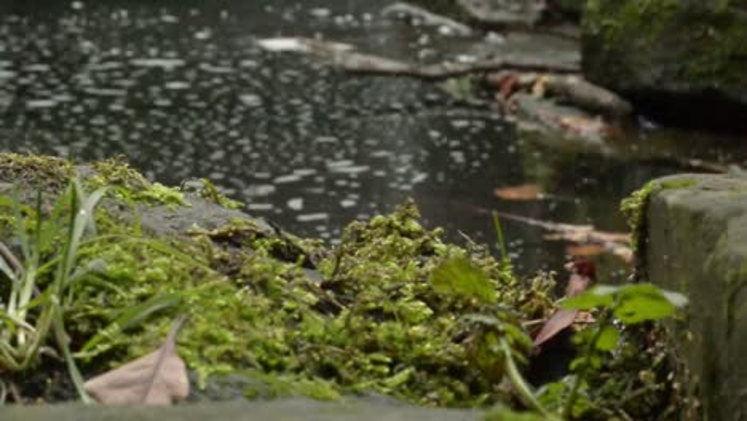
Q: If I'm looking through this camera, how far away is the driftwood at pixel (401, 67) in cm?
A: 436.2 centimetres.
